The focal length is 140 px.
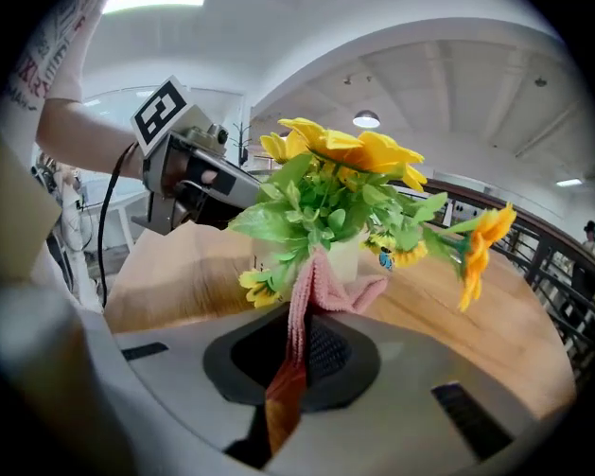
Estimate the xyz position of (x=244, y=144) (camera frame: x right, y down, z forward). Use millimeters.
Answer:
(-834, -1469, 1927)

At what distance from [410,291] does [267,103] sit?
2.73 meters

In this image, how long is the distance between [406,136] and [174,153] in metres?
6.06

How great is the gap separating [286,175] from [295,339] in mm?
124

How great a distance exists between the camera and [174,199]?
12.0cm

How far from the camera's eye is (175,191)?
120mm

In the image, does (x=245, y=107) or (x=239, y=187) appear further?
(x=245, y=107)

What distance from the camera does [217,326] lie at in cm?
6.7

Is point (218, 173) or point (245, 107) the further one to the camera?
point (245, 107)

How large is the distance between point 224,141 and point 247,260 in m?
0.17

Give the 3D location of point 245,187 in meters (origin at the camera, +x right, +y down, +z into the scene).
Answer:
(-0.047, -0.045, 0.120)

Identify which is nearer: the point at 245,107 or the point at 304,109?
the point at 245,107

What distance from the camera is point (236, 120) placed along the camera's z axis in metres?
1.87

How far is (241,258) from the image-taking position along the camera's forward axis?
226 millimetres

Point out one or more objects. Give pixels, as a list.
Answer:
- pink towelling cloth [311, 285]

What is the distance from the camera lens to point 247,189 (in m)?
0.12

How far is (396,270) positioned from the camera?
0.696 ft

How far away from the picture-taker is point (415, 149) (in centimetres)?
349.2
